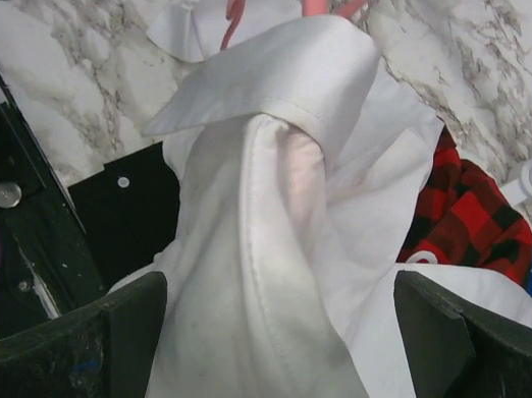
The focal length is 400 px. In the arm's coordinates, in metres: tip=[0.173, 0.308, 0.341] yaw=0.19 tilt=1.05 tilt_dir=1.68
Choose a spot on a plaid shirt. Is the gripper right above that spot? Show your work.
Plaid shirt: pixel (465, 224)
Spot straight below the gripper: (280, 278)
Offset right in the picture: about 0.191 m
Offset up in the picture: about 0.057 m
Picture right, in the arm's axes = (cos(yaw), sin(yaw)) = (cos(0.19), sin(0.19)) = (0.982, 0.189)
Picture up, in the arm's axes = (-sin(yaw), cos(yaw)) = (-0.189, 0.982)
Move = offset right * picture right + offset up * picture up = 0.191 * (0.982, 0.189) + 0.057 * (-0.189, 0.982) = (0.177, 0.092) m
Target = tip + move = (0.173, 0.308) + (0.177, 0.092) = (0.350, 0.400) m
Length of the move = sqrt(0.177^2 + 0.092^2) = 0.199 m
Lined up (within 0.02 m)? 0.199 >= 0.02, so no
